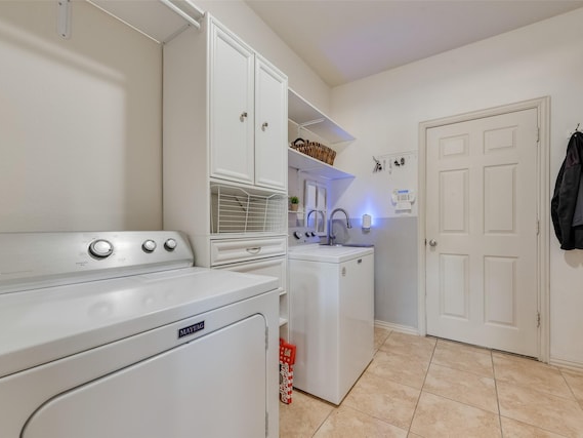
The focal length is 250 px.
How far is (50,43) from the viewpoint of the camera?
1122 millimetres

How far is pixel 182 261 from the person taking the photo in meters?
1.22

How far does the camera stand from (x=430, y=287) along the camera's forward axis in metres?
2.37

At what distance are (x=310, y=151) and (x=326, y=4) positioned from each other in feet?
3.49

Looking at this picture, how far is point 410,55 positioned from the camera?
7.80 ft

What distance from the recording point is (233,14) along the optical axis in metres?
1.80

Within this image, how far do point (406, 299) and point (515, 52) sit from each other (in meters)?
2.35

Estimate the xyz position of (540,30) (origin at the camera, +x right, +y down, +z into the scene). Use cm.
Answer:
(201, -151, 191)

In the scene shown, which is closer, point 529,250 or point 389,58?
point 529,250

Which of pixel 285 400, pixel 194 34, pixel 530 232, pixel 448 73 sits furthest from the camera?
pixel 448 73

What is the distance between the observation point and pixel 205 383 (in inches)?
29.6

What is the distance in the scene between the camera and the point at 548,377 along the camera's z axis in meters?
1.68

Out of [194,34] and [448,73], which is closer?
[194,34]

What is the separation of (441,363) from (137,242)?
2246mm

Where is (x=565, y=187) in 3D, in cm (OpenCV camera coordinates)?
(201, -23, 174)

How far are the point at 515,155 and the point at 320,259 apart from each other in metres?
1.93

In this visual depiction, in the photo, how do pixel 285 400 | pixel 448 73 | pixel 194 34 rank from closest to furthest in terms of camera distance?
1. pixel 194 34
2. pixel 285 400
3. pixel 448 73

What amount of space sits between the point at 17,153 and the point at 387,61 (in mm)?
2809

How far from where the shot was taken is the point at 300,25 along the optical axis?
81.7 inches

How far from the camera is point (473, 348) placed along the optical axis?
214cm

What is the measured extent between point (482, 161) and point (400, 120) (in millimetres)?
854

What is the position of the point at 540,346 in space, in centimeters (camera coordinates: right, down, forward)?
(198, 100, 188)

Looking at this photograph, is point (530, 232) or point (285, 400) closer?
point (285, 400)
